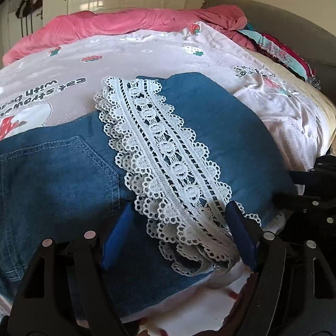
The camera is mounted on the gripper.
Quick sanity check: the pink bedspread at column 152, row 57 more than 720 mm out from the camera?
nope
Quick sanity check: the spot at pixel column 129, row 175 more than 300 mm out from the camera?
nope
Quick sanity check: the spot at pixel column 118, row 45 more than 250 mm out from the camera?
yep
Quick sanity check: the spot at pixel column 116, row 127 more than 60 mm out from the camera?
yep
Quick sanity check: the spot at pixel column 95, row 40 more than 300 mm out from the camera?
yep
